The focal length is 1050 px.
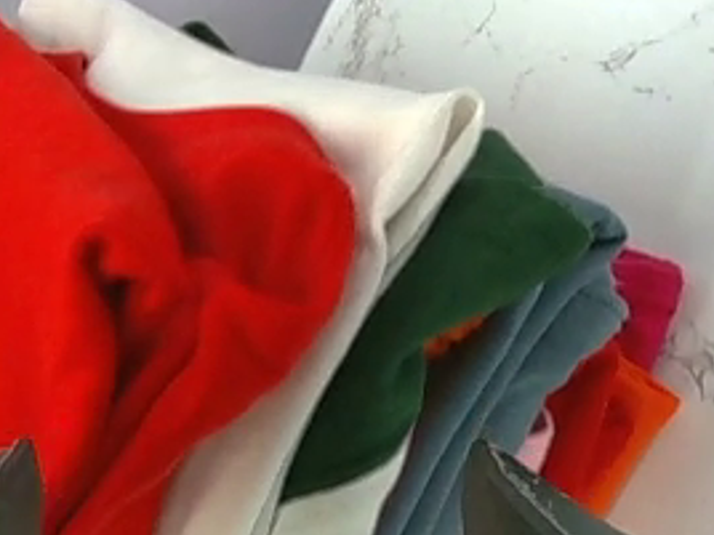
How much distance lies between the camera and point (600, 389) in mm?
254

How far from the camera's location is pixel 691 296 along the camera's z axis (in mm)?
293

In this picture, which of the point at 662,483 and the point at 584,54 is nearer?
the point at 662,483

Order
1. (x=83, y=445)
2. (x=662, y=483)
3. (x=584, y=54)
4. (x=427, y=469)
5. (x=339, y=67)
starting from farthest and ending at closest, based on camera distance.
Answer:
(x=339, y=67) → (x=584, y=54) → (x=662, y=483) → (x=427, y=469) → (x=83, y=445)

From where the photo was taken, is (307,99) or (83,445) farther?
(307,99)

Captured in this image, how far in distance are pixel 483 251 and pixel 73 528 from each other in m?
0.09

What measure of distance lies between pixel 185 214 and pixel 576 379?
10.9 cm

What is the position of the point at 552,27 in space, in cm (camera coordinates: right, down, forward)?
(6.7, -8.3, 37.4)

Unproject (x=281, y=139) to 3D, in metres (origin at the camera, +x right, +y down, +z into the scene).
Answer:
(-0.015, -0.024, 0.197)

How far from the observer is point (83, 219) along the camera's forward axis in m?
0.17

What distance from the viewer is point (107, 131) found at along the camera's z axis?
8.79 inches

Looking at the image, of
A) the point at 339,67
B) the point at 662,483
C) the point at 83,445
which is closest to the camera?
the point at 83,445

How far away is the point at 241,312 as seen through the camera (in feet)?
0.55

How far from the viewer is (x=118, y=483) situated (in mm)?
165

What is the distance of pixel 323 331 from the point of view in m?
0.18

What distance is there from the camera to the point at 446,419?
216mm

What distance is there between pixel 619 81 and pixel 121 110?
16.5cm

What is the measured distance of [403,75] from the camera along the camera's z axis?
42.3 cm

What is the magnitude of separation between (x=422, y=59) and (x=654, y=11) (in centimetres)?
10.1

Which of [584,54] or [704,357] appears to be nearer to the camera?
[704,357]

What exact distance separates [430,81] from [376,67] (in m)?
0.04

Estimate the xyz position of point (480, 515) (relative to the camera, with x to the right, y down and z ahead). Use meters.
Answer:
(0.017, 0.034, 0.141)

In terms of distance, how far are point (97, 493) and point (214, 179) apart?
0.06 meters
